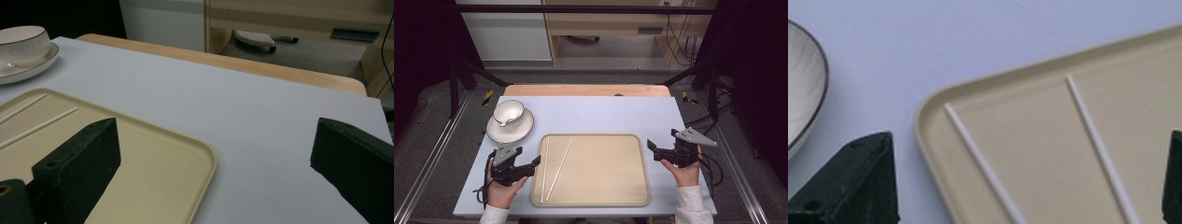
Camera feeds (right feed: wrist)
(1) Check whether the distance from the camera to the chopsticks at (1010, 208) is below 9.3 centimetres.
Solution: no
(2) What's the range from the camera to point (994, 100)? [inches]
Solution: approx. 10.6 inches
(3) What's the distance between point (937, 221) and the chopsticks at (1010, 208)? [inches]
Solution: approx. 1.5 inches
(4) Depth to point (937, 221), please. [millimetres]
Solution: approx. 206 millimetres
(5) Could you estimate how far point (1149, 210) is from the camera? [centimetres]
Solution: approx. 21.5 centimetres
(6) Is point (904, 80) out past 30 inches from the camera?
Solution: no
